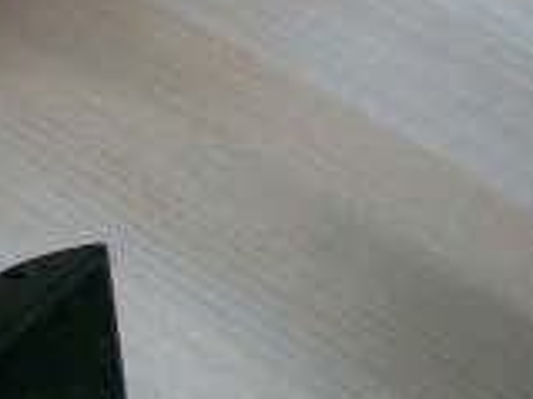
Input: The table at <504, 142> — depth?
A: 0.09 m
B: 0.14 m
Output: B
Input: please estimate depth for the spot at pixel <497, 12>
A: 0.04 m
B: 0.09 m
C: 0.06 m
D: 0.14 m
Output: D
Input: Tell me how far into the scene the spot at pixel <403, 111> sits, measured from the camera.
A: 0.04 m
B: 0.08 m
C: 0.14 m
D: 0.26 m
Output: C
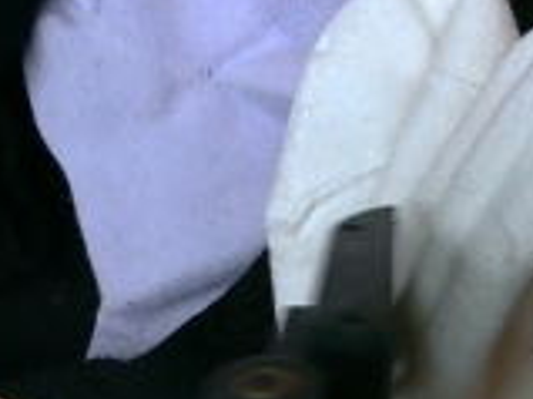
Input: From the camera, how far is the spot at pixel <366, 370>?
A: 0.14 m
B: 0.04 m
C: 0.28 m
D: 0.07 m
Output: D
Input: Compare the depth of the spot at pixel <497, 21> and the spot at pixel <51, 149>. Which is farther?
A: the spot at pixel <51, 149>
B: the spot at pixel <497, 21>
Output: A
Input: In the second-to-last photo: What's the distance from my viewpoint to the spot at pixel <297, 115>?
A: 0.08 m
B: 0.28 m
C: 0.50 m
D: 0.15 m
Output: D
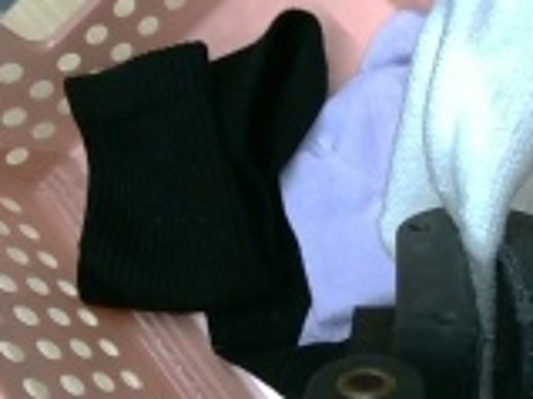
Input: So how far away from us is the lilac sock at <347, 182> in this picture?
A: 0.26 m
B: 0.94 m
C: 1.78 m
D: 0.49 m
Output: A
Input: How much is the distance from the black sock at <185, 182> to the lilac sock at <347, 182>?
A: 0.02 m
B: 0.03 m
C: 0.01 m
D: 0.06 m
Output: D
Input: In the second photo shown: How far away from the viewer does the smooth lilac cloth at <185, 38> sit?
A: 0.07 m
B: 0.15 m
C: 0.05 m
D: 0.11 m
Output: B
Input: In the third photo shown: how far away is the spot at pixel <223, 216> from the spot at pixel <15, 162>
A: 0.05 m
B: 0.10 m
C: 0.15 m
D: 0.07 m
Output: B
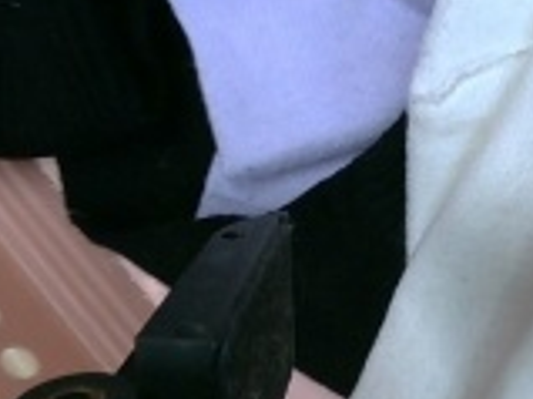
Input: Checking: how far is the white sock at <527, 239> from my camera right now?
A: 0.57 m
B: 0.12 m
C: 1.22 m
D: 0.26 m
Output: B
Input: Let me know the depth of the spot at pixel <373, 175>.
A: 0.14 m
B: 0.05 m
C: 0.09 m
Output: A
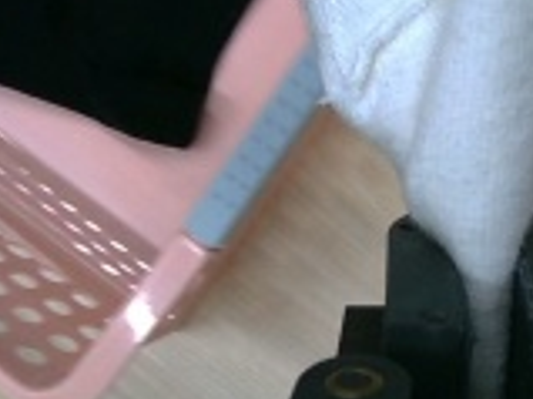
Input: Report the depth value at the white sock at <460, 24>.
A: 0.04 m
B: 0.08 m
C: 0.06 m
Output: B
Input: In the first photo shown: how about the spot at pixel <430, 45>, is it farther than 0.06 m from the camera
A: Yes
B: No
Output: A
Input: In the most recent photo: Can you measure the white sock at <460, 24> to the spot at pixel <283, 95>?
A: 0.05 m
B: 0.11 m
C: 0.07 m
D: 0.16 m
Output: B
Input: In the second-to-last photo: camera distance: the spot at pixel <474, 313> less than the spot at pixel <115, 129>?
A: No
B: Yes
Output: B
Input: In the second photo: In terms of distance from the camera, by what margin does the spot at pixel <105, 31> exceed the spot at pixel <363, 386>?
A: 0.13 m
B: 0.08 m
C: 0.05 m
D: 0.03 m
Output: B
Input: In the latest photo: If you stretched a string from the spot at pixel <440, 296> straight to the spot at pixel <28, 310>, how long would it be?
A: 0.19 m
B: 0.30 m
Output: A
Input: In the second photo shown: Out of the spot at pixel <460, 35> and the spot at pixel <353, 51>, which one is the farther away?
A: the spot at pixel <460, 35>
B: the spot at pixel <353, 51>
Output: B
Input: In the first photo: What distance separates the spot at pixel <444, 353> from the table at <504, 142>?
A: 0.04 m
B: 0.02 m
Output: A
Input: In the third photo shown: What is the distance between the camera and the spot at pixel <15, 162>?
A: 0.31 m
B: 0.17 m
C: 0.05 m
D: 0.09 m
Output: A
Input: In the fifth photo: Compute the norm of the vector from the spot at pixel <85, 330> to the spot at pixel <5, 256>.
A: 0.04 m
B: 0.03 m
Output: A
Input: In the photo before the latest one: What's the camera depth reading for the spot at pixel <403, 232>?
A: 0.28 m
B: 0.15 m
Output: B
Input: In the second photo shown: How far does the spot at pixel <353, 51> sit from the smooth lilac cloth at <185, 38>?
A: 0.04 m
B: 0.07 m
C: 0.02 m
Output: A
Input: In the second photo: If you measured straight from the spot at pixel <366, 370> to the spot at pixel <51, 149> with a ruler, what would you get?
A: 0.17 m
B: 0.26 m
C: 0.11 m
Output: C
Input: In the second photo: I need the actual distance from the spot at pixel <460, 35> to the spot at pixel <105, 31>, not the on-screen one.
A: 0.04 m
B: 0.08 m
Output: B
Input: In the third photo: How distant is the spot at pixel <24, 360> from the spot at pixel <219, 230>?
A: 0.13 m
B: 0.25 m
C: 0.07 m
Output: C
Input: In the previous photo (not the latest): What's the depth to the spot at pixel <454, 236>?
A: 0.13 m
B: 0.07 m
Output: A
